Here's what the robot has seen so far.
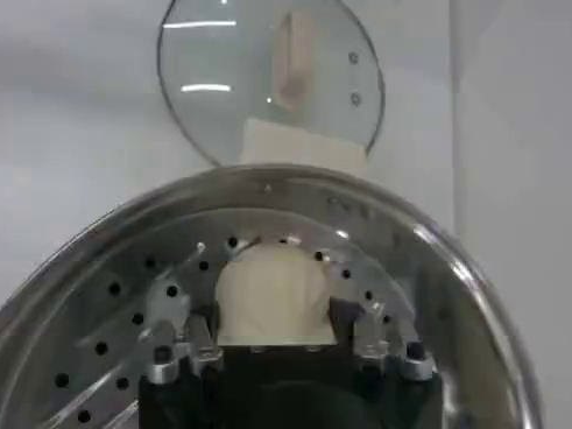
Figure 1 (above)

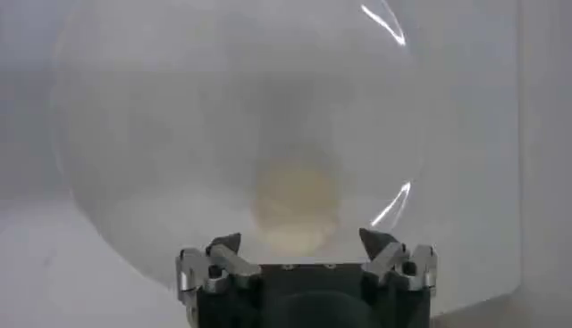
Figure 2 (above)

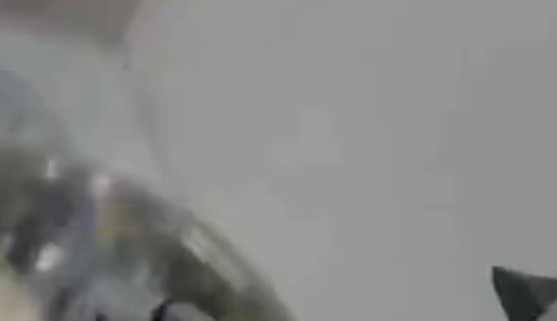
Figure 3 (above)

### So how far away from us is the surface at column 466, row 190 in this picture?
~0.495 m

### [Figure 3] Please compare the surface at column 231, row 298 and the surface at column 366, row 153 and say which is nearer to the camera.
the surface at column 231, row 298

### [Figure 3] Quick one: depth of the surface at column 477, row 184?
~0.488 m

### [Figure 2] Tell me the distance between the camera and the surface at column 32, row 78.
~0.216 m

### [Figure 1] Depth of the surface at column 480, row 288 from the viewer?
~0.218 m

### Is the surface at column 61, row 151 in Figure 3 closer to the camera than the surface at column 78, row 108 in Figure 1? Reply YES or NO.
NO

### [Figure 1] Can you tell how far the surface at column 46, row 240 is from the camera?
~0.337 m

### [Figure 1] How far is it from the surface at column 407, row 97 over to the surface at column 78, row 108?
~0.415 m

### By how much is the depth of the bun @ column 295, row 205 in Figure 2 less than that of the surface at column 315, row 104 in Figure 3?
0.337 m

